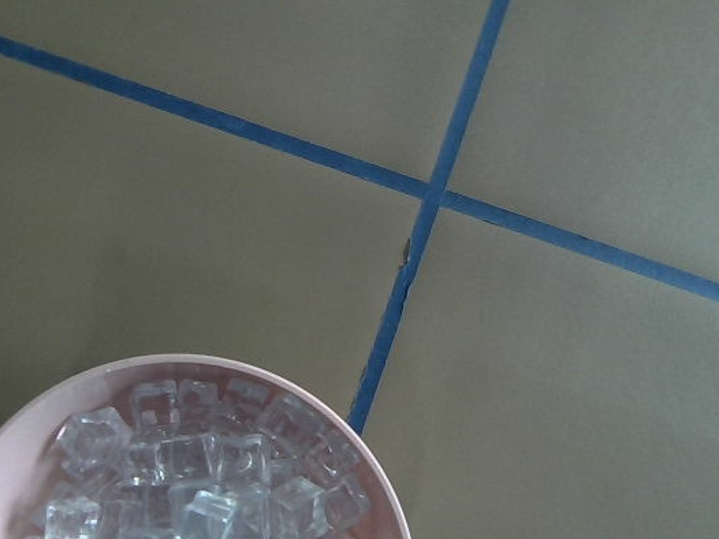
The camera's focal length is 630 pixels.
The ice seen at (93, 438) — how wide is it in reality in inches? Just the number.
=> 1.4
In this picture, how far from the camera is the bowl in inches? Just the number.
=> 11.4
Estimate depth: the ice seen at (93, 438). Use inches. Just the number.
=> 12.0
